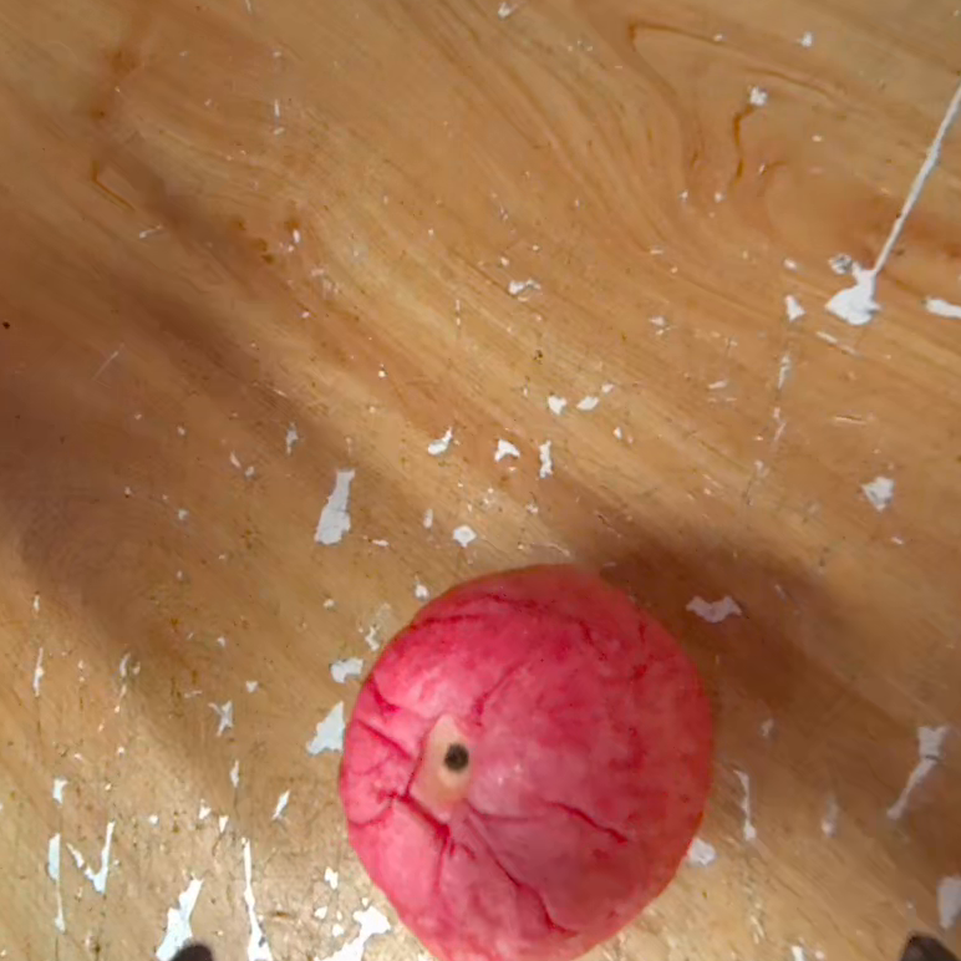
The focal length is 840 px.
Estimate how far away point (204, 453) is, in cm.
24.0
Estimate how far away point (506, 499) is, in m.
0.213
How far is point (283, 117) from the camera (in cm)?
25.5
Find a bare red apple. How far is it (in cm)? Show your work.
Position in the image: (525, 771)
Edges: (389, 903), (664, 628)
Size in the image = √((664 − 389)² + (903 − 628)²) = 389 px
Actual size ≈ 6.5 cm
Depth = focal length × actual size / size in the image = 840 × 6.5 / 389 = 14.0 cm
